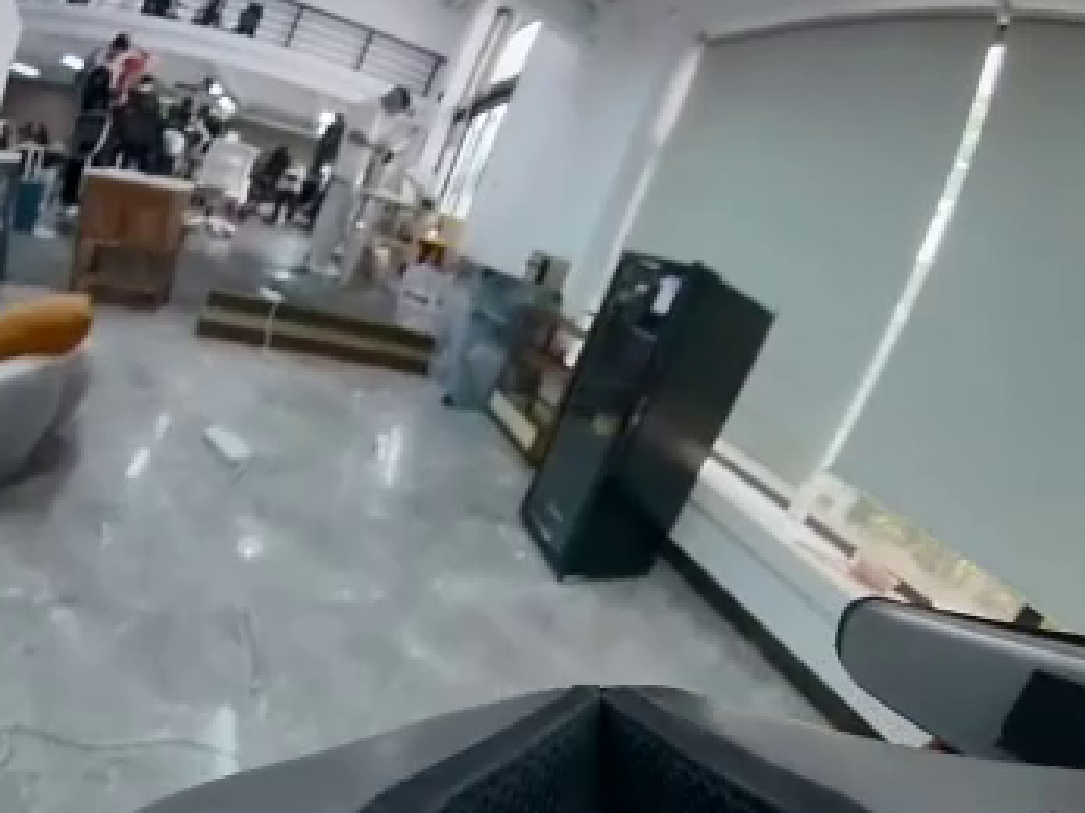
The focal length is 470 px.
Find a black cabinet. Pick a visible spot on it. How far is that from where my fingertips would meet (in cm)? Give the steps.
Where the fingertips would meet: pixel (620, 674), depth ≈ 11.0 cm
Black cabinet: pixel (639, 411), depth ≈ 134.3 cm
Forward = object depth - fingertip depth = 134.3 - 11.0 = 123.3 cm
Right of the fingertips ≈ 13.8 cm
Down from the fingertips ≈ -18.7 cm
Straight-line distance = sqrt(forward^2 + right^2 + down^2) = sqrt(123.3^2 + 13.8^2 + (-18.7)^2) = 125.5 cm
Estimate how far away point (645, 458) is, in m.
1.432
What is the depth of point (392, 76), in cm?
608.7
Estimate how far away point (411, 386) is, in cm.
273.7
